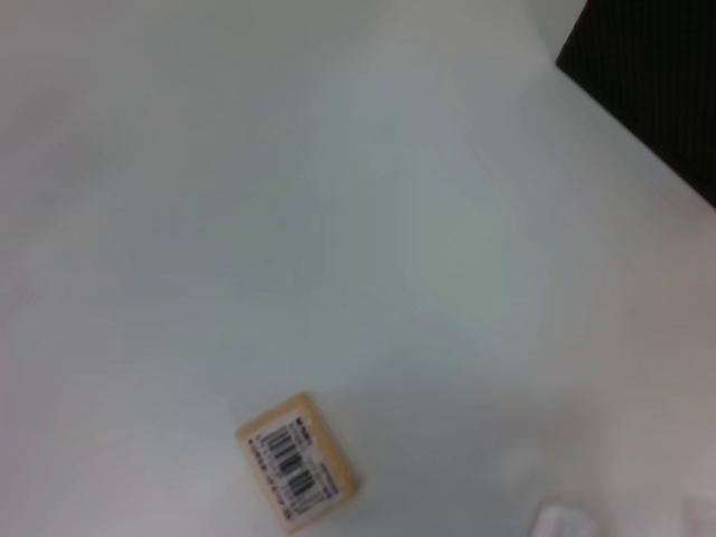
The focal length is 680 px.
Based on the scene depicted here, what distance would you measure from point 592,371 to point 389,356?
0.060 metres

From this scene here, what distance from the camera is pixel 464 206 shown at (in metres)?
0.211

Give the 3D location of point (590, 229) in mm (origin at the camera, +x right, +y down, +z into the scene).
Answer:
(69, -12, 210)

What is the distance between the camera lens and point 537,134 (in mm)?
216

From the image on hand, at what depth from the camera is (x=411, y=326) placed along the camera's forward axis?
204mm

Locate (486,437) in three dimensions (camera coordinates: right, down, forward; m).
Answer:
(0.035, 0.049, 0.197)

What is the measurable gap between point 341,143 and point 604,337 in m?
0.100

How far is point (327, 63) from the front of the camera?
0.221 meters

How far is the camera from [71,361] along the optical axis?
201mm

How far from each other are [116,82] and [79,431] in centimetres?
10.9

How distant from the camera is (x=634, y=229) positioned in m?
0.210

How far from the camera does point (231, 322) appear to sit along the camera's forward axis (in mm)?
204

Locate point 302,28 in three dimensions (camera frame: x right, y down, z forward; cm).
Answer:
(-2.1, -7.9, 22.4)

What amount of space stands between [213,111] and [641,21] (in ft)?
0.421

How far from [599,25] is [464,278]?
0.081m

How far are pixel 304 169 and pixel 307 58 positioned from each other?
0.038m

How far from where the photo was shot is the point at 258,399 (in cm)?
19.9

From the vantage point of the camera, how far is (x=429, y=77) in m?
0.220
